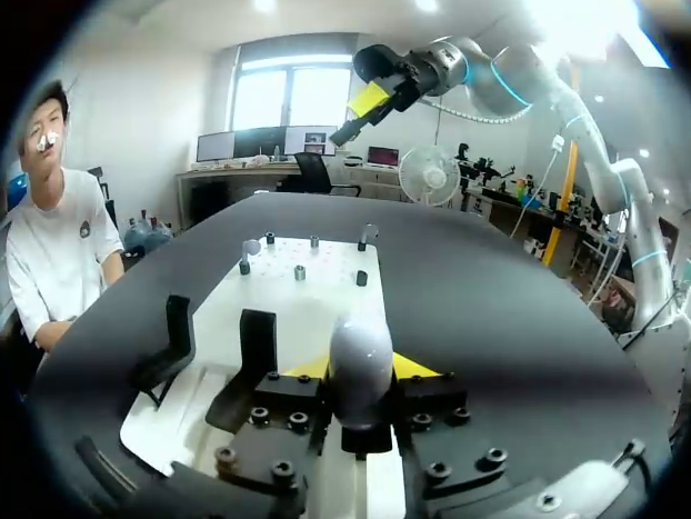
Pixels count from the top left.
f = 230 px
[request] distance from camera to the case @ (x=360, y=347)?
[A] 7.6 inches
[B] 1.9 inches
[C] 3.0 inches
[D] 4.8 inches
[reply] [C] 3.0 inches
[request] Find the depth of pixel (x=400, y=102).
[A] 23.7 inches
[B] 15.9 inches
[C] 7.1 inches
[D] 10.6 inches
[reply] [D] 10.6 inches
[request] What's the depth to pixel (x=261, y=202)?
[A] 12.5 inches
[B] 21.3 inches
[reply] [B] 21.3 inches
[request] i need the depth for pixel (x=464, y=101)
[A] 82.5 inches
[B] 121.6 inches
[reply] [A] 82.5 inches
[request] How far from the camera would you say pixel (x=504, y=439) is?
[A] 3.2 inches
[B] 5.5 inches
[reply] [A] 3.2 inches
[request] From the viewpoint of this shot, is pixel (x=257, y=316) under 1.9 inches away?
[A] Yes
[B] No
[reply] [B] No
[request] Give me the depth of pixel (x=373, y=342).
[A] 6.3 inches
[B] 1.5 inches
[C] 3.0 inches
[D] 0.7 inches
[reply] [C] 3.0 inches
